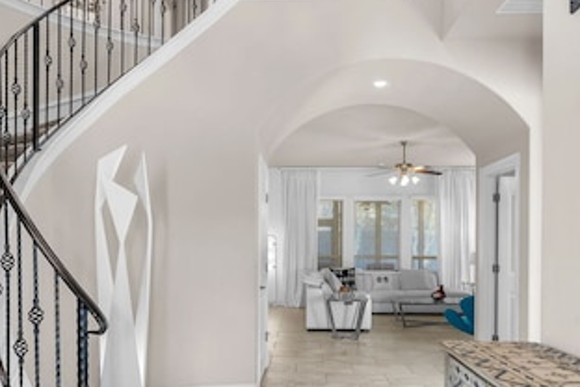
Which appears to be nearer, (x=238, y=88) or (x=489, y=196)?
(x=238, y=88)

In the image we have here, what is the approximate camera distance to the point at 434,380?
5.08m

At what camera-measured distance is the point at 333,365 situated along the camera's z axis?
572cm

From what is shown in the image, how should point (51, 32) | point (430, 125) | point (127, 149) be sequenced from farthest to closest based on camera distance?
point (430, 125)
point (51, 32)
point (127, 149)

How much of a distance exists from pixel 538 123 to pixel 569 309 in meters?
2.99

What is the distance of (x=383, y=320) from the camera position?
9.30m

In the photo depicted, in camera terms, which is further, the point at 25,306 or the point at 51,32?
the point at 51,32

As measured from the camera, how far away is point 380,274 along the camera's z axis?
10.1m

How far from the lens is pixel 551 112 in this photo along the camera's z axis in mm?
2404

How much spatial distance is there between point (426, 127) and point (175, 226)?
15.1 ft

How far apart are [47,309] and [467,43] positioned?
12.6 ft

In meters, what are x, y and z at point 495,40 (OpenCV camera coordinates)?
(1.69, -1.24, 4.53)

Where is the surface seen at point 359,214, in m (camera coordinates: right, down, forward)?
(1.51, 0.51, 11.45)

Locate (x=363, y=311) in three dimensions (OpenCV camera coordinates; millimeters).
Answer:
(1109, 1805, 7806)

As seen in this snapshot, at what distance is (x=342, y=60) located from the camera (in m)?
4.60

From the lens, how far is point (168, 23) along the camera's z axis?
9226 mm

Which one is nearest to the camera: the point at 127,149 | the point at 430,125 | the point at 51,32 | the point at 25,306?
the point at 25,306

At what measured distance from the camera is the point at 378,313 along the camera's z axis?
1007cm

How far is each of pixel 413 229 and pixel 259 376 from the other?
24.3 ft

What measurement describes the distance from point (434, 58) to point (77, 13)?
399 cm

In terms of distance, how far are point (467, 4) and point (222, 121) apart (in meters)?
2.07

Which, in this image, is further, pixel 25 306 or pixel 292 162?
pixel 292 162

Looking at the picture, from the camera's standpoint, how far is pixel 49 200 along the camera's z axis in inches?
141
